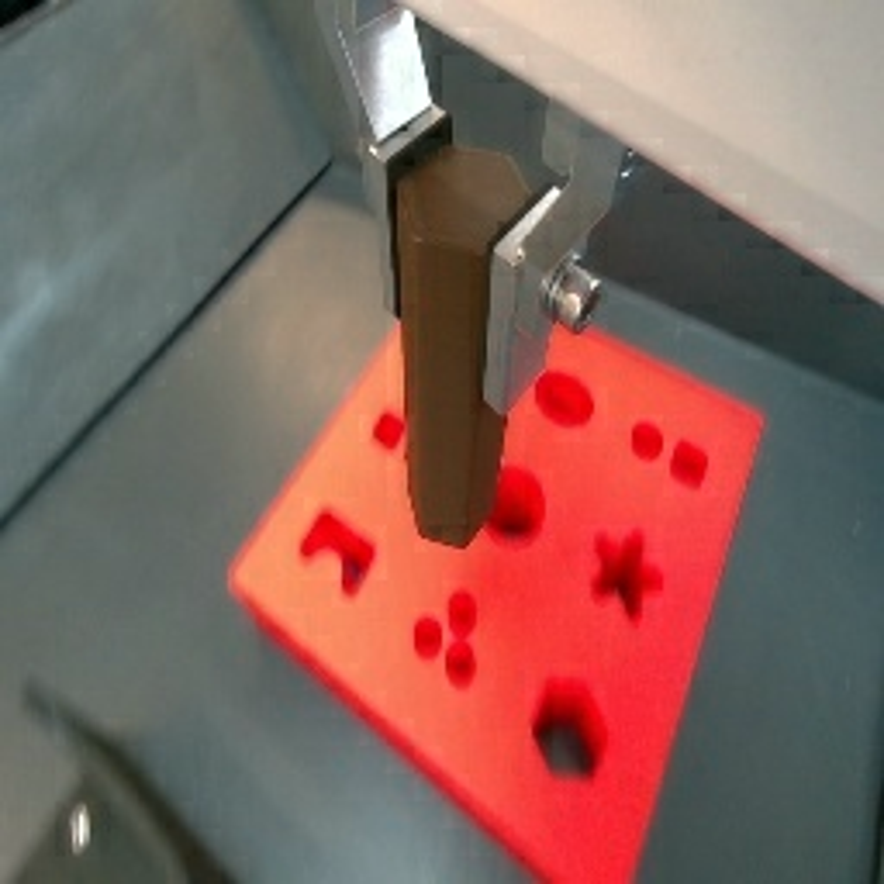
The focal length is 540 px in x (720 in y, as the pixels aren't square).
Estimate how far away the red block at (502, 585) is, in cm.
28.6
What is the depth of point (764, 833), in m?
0.269
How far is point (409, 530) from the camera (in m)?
0.307
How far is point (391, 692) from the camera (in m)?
0.266
